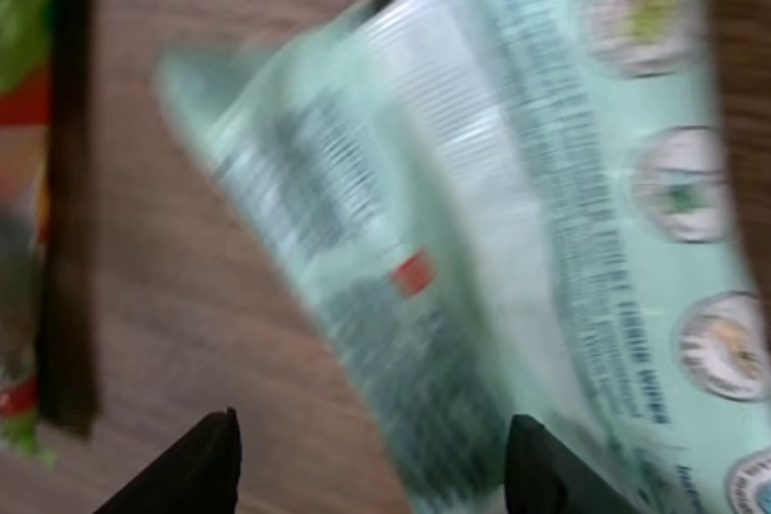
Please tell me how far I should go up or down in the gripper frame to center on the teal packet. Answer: It's 2.1 cm up.
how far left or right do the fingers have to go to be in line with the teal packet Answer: Something like 1.2 cm to the right.
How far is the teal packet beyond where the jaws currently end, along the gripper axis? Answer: About 1.7 cm along the axis.
